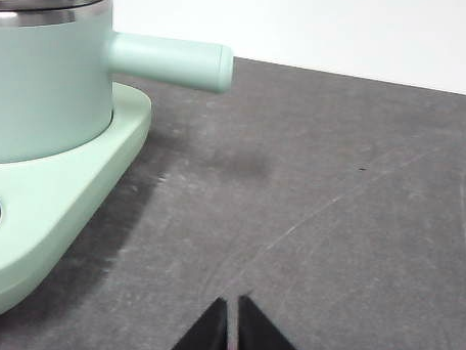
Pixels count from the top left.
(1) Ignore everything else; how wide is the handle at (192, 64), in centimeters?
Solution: 2.8 cm
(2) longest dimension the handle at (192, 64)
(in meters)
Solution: 0.081 m
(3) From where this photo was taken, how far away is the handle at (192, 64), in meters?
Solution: 0.300 m
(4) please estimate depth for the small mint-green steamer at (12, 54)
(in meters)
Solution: 0.249 m
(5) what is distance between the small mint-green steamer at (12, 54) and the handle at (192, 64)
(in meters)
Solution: 0.106 m
